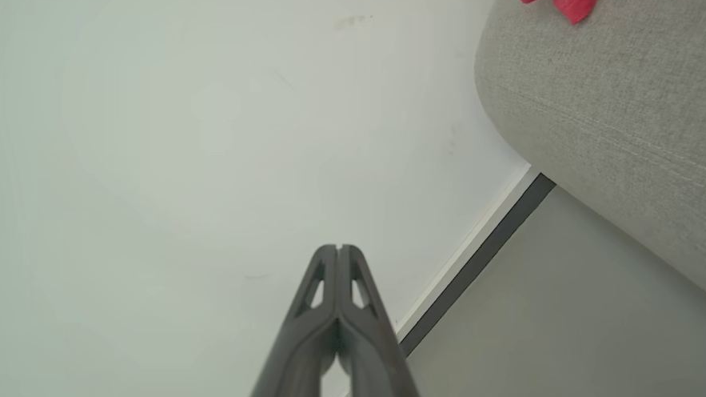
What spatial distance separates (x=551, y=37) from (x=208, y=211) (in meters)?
0.501

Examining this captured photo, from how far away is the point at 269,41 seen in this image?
1.686 feet

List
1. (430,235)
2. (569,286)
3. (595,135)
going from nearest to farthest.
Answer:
(595,135) < (569,286) < (430,235)

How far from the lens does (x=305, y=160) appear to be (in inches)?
23.26

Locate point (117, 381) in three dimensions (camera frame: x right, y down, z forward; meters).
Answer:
(-0.470, 0.363, 0.726)

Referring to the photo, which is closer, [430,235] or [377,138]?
[377,138]

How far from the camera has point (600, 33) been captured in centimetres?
24.9

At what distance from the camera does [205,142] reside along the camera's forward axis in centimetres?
55.5

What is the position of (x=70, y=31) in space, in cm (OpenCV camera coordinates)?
(-34.3, -20.3, 47.0)

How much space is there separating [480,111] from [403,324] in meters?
0.422

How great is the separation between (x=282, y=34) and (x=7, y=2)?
1.052ft

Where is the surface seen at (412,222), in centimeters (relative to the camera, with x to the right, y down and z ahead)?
(9.9, 4.1, 67.1)

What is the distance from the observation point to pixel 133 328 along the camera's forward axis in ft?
2.221

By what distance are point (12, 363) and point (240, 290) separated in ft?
1.514

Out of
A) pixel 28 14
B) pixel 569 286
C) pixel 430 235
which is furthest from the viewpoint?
pixel 430 235

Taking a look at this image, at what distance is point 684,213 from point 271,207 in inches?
20.18

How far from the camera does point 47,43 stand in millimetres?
471

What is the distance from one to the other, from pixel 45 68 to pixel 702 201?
65.0 centimetres

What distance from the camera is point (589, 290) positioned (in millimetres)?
540

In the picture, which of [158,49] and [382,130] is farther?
[382,130]

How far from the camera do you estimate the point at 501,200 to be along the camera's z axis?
674 mm

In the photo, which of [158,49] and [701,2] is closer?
[701,2]

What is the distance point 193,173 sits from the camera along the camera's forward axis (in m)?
0.572
